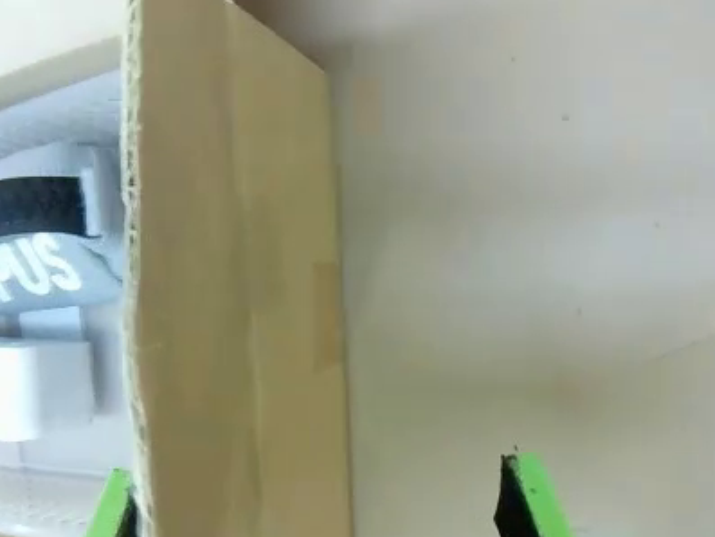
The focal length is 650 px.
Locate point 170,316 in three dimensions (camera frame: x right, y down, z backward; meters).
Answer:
(-0.041, 0.010, -0.139)

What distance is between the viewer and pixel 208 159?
0.557 feet

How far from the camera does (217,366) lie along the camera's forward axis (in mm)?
168

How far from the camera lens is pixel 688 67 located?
0.263m

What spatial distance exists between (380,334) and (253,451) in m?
0.120

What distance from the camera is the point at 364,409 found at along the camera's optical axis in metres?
0.307

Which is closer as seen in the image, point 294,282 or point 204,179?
point 204,179

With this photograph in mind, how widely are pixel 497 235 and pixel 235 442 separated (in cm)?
16.1

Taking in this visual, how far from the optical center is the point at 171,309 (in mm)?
140

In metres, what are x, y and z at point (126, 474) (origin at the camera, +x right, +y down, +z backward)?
(-0.049, 0.044, -0.128)

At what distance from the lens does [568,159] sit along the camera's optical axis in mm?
280

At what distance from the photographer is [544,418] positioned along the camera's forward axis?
28.3cm

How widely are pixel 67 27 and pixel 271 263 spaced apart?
13.3 centimetres

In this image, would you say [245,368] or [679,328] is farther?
[679,328]

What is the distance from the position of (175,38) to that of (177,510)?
0.359 ft

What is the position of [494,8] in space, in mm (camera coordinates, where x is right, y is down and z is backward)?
(66, -123, -289)

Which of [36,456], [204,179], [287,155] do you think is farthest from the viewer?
[36,456]

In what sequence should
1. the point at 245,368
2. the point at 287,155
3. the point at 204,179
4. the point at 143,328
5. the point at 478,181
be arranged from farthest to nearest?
the point at 478,181 > the point at 287,155 > the point at 245,368 > the point at 204,179 > the point at 143,328

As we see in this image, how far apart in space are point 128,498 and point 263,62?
161 millimetres

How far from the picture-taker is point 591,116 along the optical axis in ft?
0.908

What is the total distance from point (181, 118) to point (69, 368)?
228 millimetres

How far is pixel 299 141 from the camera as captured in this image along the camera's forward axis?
26.4 centimetres

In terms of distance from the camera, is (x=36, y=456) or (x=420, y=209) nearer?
(x=420, y=209)
